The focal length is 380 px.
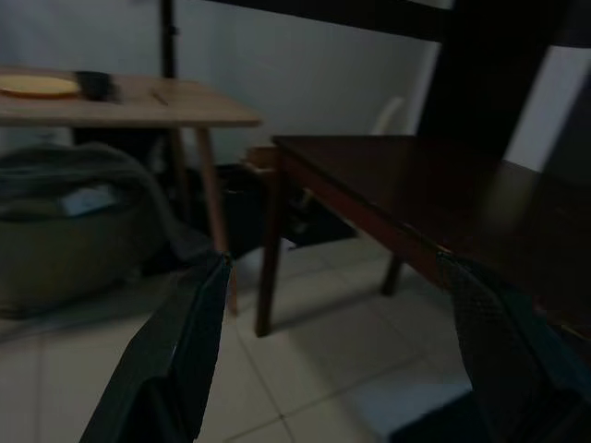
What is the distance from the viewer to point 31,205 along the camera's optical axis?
970 millimetres

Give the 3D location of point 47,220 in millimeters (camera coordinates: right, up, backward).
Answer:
(-655, -12, -979)

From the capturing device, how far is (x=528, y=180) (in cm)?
95.4

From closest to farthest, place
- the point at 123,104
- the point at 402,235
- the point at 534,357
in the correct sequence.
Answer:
the point at 534,357 → the point at 402,235 → the point at 123,104

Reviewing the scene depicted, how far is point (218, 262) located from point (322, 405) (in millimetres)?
1049

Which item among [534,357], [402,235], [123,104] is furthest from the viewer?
[123,104]

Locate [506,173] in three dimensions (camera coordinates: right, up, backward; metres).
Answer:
(0.552, 0.112, -0.984)

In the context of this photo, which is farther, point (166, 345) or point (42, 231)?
point (42, 231)

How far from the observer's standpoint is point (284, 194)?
0.987 metres

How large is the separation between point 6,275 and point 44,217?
0.725 feet

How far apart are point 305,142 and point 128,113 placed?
43.0cm

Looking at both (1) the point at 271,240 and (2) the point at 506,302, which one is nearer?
(2) the point at 506,302

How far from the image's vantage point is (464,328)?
96 millimetres

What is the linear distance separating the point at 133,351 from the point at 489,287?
77mm

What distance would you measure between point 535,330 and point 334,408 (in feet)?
3.480

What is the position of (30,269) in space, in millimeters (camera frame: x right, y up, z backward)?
(-736, -151, -1028)

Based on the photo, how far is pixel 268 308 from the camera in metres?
1.163

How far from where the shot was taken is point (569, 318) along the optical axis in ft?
1.463

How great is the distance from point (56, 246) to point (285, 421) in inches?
30.26

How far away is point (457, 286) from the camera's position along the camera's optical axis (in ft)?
0.327

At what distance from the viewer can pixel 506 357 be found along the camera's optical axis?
0.077 metres

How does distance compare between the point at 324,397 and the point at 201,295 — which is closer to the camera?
the point at 201,295

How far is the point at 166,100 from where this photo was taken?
1071 millimetres
